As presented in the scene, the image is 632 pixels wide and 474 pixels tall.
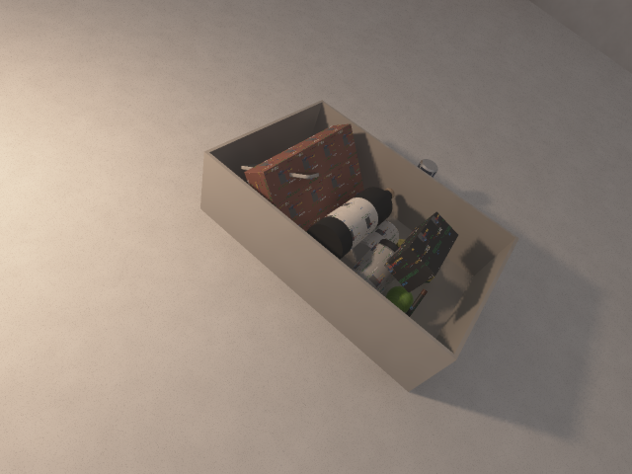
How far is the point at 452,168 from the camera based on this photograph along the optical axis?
128.8 centimetres

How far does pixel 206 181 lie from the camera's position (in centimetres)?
79.2

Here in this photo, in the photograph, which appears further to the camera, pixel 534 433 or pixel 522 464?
pixel 534 433

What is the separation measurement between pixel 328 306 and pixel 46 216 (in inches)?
23.37

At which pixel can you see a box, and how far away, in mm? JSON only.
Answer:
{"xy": [422, 253], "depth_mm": 676}

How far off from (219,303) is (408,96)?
1221 mm

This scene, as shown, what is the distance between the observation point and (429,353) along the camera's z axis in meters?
0.635

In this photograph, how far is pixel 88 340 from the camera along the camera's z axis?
627 mm

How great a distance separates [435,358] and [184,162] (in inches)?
29.15

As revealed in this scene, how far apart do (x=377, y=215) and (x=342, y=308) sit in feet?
0.749

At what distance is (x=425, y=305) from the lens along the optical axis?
2.859 ft

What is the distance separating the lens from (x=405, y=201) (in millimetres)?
988

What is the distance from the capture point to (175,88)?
1.131 metres

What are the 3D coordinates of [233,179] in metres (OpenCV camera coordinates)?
(-0.162, -0.113, 0.729)

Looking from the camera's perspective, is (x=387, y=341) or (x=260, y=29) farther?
(x=260, y=29)

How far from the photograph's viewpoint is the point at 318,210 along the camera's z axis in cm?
85.8

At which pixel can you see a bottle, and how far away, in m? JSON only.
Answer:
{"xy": [353, 220], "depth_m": 0.756}

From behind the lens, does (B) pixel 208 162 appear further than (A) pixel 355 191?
No

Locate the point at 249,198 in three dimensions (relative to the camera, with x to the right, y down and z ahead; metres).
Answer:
(-0.131, -0.075, 0.730)
